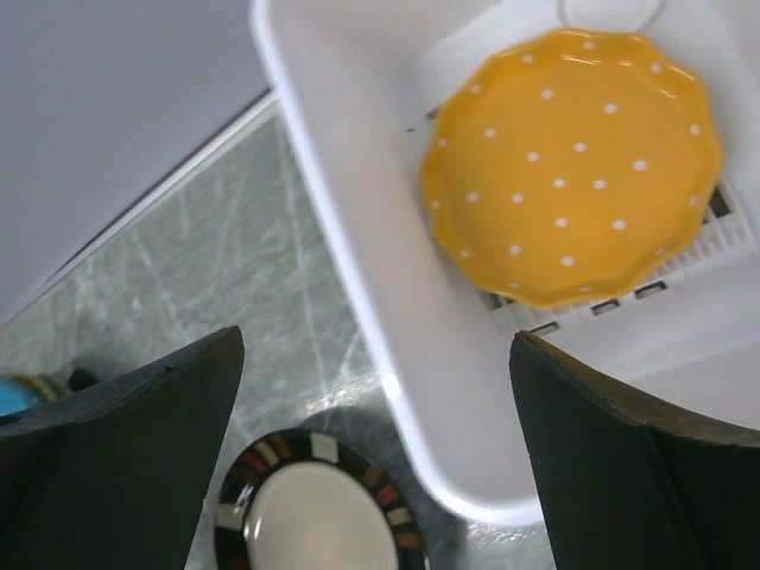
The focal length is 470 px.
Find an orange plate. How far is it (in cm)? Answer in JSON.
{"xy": [574, 160], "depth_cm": 32.8}
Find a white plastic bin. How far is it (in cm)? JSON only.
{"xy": [362, 70], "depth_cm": 35.9}
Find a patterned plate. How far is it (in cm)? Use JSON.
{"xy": [304, 504], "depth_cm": 42.4}
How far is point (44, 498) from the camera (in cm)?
6.6
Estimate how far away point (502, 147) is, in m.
0.351
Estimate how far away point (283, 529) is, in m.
0.433
